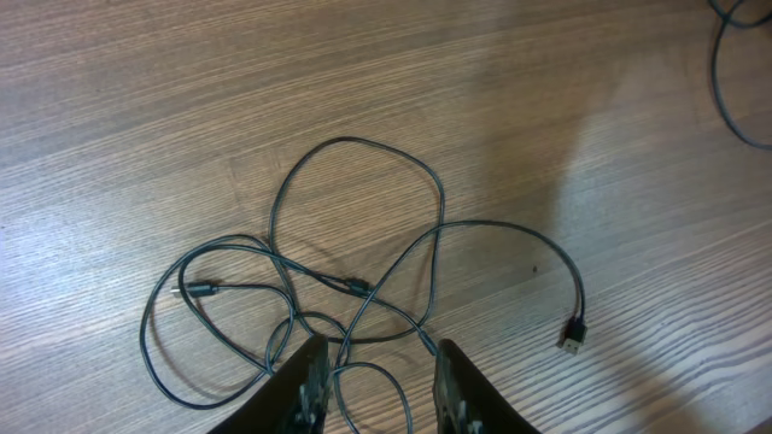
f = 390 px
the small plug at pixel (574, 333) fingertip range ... 332 millimetres.
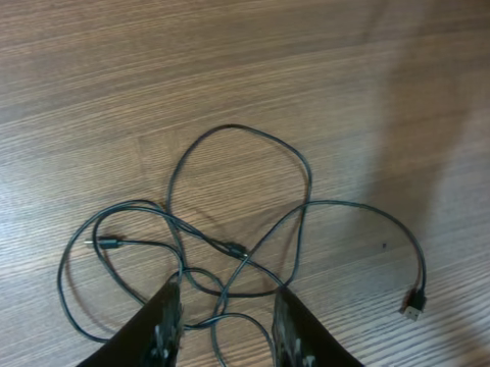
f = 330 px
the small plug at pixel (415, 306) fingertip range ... 350 millimetres.
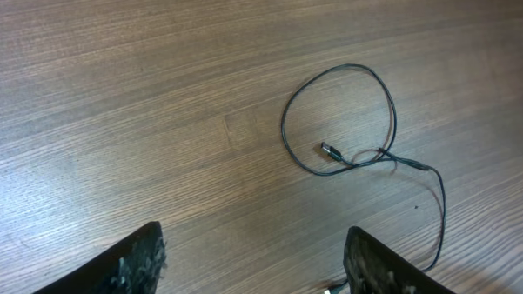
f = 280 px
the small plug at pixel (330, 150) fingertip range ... 286 millimetres.
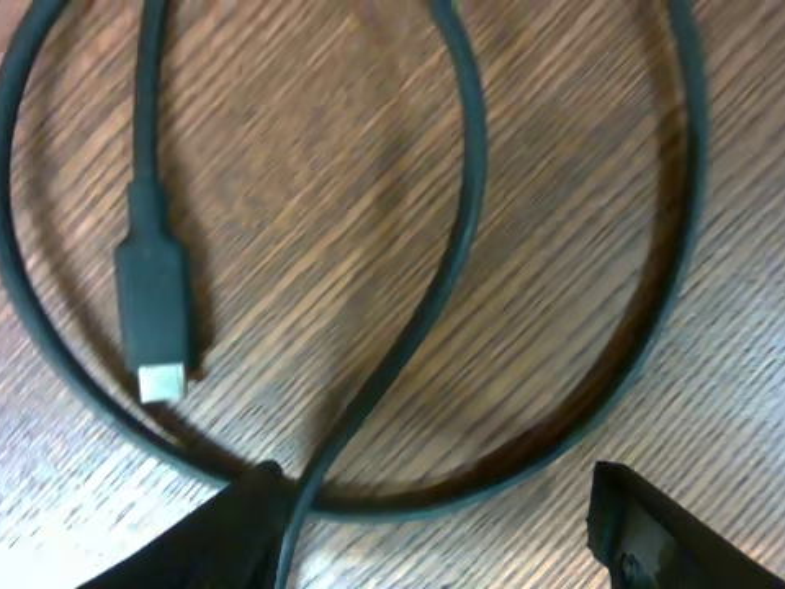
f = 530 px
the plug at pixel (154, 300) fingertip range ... 65 millimetres.
